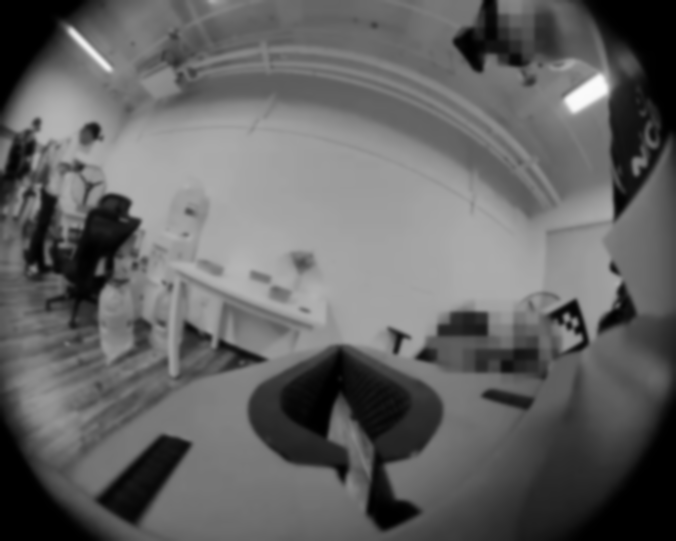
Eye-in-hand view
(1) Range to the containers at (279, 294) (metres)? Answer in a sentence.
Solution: Its depth is about 0.793 metres.
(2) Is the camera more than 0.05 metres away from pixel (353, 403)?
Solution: Yes
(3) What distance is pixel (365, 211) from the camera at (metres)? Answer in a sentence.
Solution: That's 1.372 metres.
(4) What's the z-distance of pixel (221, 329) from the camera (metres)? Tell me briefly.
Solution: Estimated at 1.256 metres.
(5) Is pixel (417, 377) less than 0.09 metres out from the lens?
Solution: Yes
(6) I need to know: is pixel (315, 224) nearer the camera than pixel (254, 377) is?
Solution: No
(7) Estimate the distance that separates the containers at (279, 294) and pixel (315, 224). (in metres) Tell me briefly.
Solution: Best guess: 0.758 metres.
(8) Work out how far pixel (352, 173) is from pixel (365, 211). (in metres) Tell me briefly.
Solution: Estimated: 0.405 metres.
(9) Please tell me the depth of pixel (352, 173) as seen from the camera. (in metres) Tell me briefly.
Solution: Somewhere near 1.379 metres.
